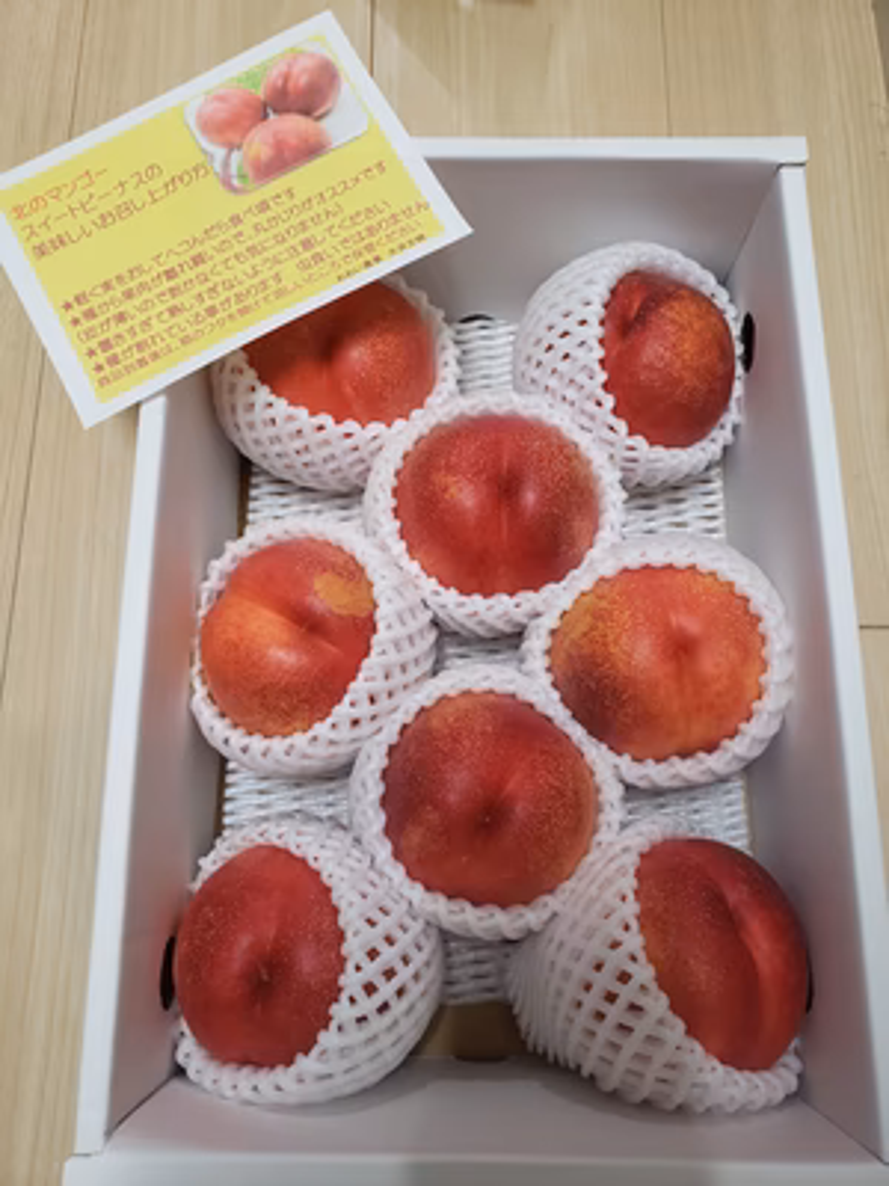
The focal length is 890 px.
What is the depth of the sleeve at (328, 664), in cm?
32.9
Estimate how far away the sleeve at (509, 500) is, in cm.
33.7
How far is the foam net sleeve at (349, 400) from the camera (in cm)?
35.7
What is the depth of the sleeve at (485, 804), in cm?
31.0
